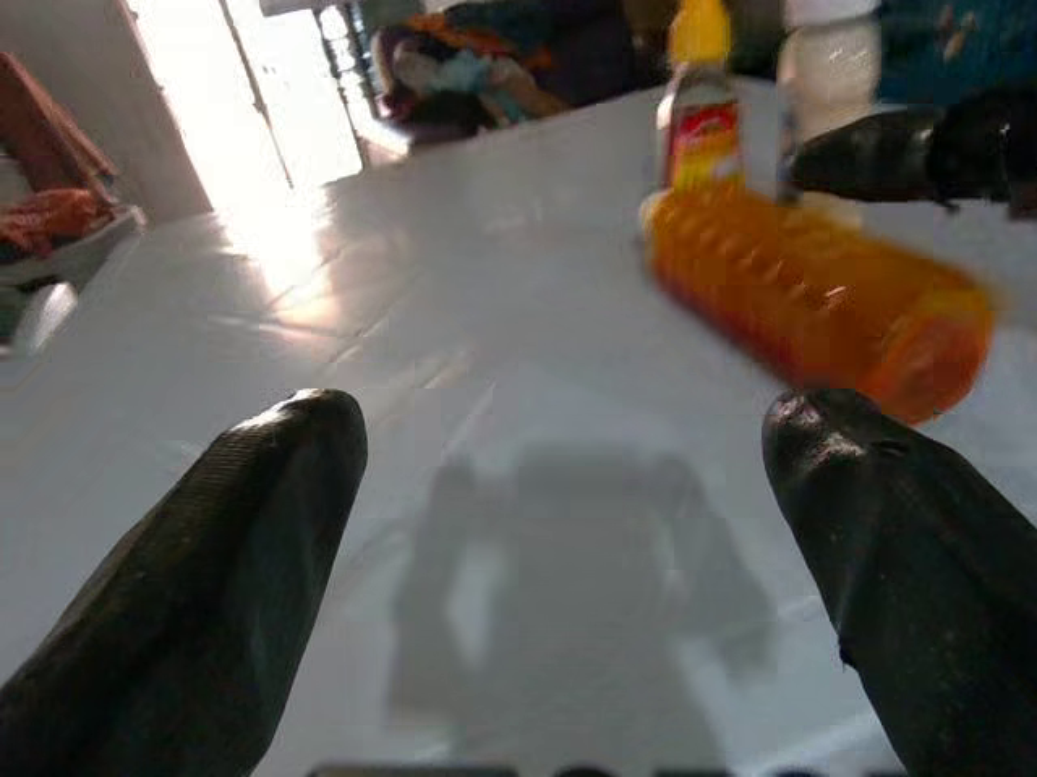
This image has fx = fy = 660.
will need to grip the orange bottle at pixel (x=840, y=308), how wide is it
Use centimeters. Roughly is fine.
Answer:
7 centimetres
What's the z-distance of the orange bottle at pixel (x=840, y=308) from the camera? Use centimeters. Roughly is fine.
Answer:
24 centimetres
